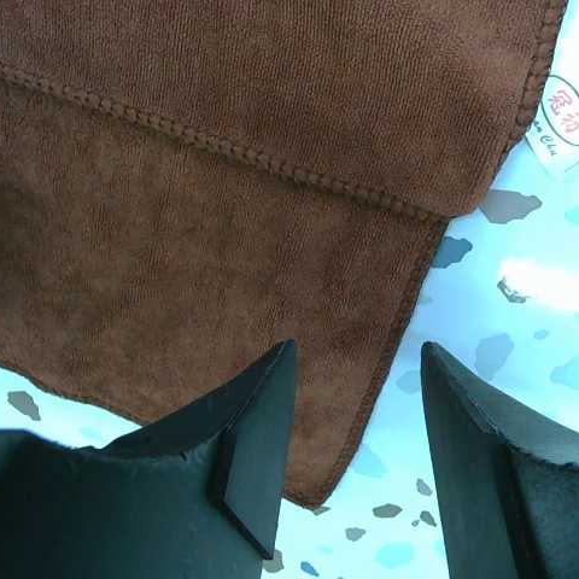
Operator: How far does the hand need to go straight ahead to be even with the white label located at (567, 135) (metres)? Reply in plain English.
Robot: The remaining forward travel before the fingers are even with the white label located at (567, 135) is 0.054 m.
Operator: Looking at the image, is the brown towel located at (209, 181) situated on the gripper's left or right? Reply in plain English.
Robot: The side of the gripper that the brown towel located at (209, 181) is on is the left.
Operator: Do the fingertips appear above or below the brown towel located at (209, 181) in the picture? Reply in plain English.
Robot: The fingertips appear below the brown towel located at (209, 181) in the picture.
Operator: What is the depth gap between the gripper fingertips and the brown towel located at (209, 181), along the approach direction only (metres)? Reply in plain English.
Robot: Looking down the gripper's axis, the fingertips are behind the brown towel located at (209, 181) by 0.060 m.
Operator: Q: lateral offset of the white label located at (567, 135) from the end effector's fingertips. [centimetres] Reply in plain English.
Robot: I need to move sideways to line up with the white label located at (567, 135), and the move is 6.7 cm to the right.
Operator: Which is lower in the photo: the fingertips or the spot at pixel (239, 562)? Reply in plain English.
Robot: In the photo, the spot at pixel (239, 562) appears lower than the fingertips.
